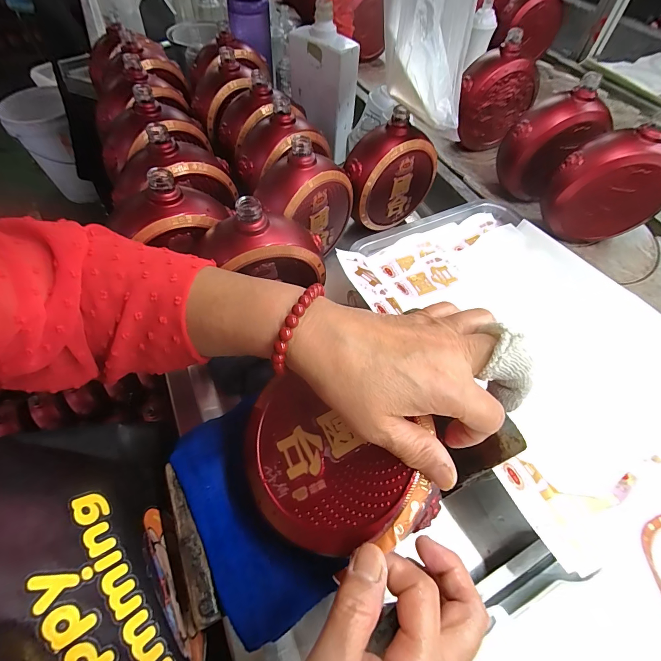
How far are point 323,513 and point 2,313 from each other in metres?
0.225

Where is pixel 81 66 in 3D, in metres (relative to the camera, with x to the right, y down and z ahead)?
(-0.504, -0.534, 0.683)

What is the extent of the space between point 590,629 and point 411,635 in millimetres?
206

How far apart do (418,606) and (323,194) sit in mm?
371

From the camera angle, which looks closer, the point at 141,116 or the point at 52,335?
the point at 52,335

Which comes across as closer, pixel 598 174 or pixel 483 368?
pixel 483 368

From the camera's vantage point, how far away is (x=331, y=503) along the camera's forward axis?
0.210 meters

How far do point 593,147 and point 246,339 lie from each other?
482 mm

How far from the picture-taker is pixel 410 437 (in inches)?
7.42

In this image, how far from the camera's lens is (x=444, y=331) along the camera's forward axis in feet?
0.664

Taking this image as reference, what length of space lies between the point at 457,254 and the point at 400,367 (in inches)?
11.90

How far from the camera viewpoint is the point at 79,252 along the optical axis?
0.746 feet

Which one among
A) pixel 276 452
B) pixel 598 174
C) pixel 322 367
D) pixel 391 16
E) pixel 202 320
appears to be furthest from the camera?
pixel 598 174

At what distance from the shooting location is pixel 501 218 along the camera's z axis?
1.521ft

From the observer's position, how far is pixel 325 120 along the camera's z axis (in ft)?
1.832

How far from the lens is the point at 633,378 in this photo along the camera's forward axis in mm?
332

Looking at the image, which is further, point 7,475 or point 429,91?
point 429,91

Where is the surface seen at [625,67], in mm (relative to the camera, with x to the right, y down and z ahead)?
(770, -686, 880)

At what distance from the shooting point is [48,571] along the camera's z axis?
0.174 meters

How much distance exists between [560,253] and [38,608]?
0.554m

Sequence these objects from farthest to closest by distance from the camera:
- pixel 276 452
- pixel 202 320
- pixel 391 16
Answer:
1. pixel 391 16
2. pixel 276 452
3. pixel 202 320

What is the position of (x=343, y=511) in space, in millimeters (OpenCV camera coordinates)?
(8, 111, 207)

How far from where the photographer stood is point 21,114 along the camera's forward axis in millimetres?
1281
